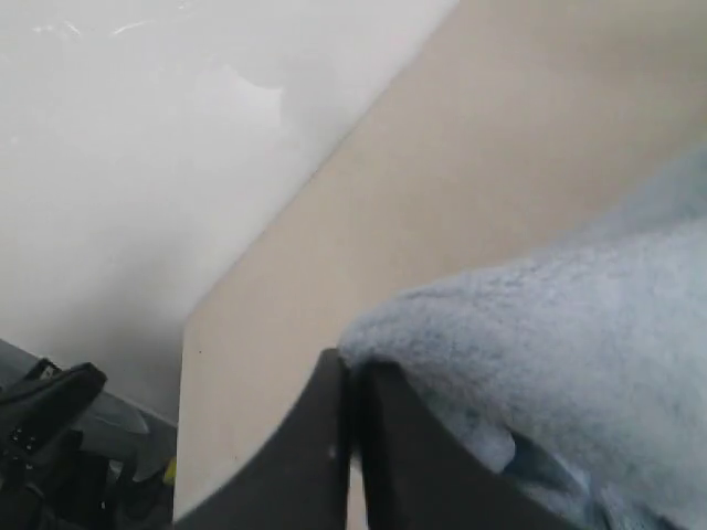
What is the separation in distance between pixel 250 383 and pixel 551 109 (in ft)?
1.313

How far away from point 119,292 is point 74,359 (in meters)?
0.140

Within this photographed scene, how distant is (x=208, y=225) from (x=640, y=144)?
1.967 feet

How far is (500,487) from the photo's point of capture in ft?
0.220

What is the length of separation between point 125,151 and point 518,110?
505mm

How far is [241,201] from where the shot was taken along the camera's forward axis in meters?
0.809

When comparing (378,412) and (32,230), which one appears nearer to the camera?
(378,412)

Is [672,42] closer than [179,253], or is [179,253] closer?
[672,42]

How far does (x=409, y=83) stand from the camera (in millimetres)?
760

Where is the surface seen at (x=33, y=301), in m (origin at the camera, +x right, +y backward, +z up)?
(-0.461, -0.796, -0.086)

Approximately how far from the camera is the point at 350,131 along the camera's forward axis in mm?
806

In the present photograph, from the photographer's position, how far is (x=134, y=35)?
2.185 feet

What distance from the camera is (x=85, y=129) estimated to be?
0.702m

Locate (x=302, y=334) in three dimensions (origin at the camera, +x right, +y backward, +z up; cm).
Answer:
(-5.1, -56.3, -9.5)

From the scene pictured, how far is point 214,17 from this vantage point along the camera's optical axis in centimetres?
68.0

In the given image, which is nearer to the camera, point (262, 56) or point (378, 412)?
point (378, 412)

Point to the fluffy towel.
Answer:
(574, 366)

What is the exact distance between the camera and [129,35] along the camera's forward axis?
0.665 meters
